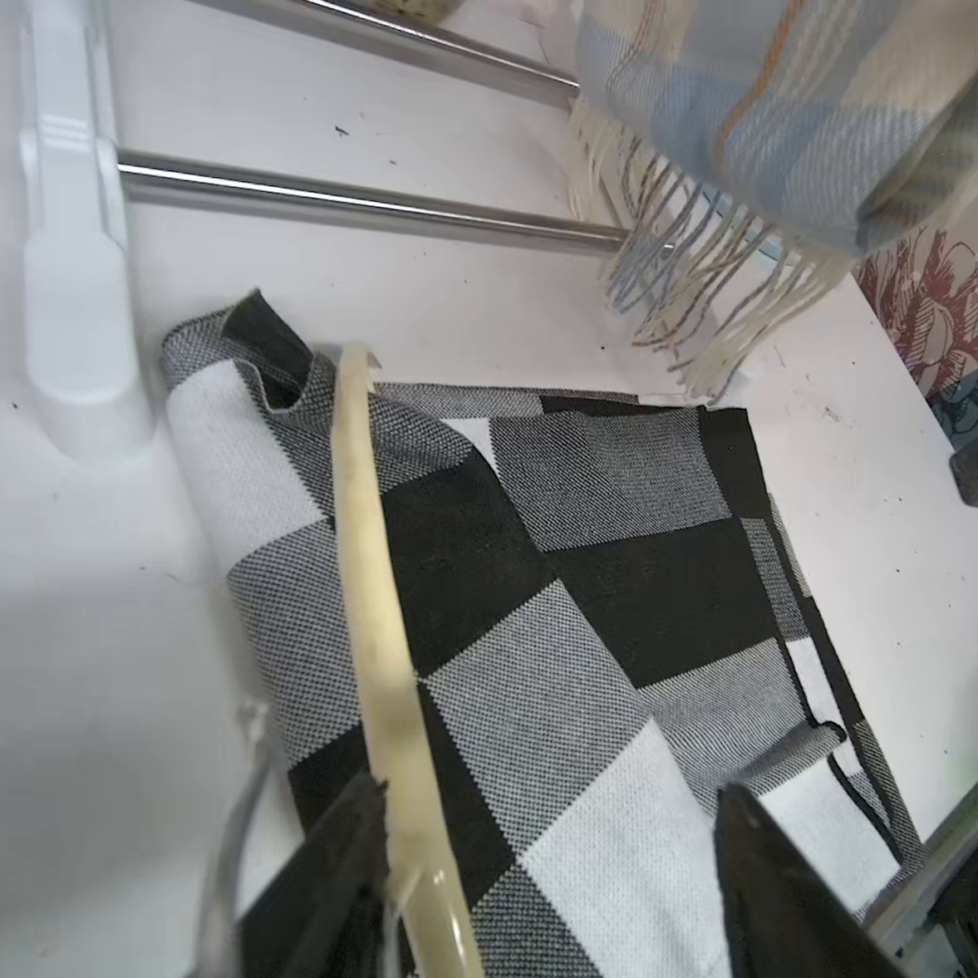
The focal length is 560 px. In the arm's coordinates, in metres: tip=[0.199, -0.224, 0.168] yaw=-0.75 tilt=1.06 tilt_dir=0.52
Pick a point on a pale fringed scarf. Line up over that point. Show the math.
Pale fringed scarf: at (788, 113)
Going straight down, the gripper lands at: (365, 817)
Offset right in the image: about 0.099 m
Offset up in the image: about 0.243 m
Image right, in the arm's axes = (cos(yaw), sin(yaw)) = (cos(-0.75), sin(-0.75)) = (0.732, -0.682)
Image up, in the arm's axes = (-sin(yaw), cos(yaw)) = (0.682, 0.732)
Move = offset right * image right + offset up * image up = 0.099 * (0.732, -0.682) + 0.243 * (0.682, 0.732) = (0.238, 0.110) m
New position = tip + move = (0.199, -0.224) + (0.238, 0.110) = (0.437, -0.114) m
Length of the move = sqrt(0.238^2 + 0.110^2) = 0.262 m
Already lined up (within 0.02 m)? 0.262 >= 0.02, so no
